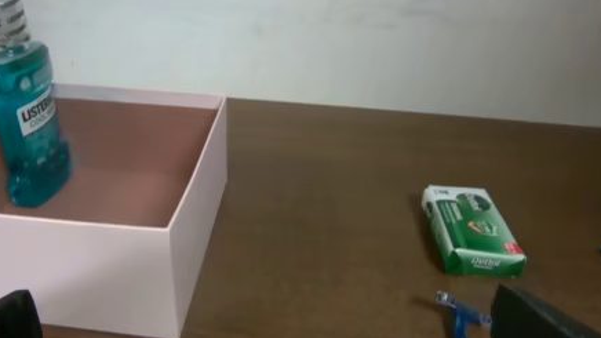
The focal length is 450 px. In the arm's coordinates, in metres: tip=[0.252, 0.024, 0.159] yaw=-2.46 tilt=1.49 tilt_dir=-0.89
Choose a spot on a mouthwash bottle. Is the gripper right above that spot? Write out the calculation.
Mouthwash bottle: pixel (25, 111)
Spot straight below the gripper: below the picture
Error right in the picture ≈ -0.180 m
Error up in the picture ≈ 0.256 m
Picture right, in the arm's axes = (cos(yaw), sin(yaw)) = (cos(-2.46), sin(-2.46)) = (-0.777, -0.630)
Picture up, in the arm's axes = (-sin(yaw), cos(yaw)) = (0.630, -0.777)
Move = error right × picture right + error up × picture up = -0.180 × (-0.777, -0.630) + 0.256 × (0.630, -0.777) = (0.301, -0.086) m
Goal = tip + move = (0.252, 0.024) + (0.301, -0.086) = (0.553, -0.062) m
Distance to move = √(0.301² + (-0.086)²) = 0.313 m
Lined up (within 0.02 m)? 0.313 ≥ 0.02, so no
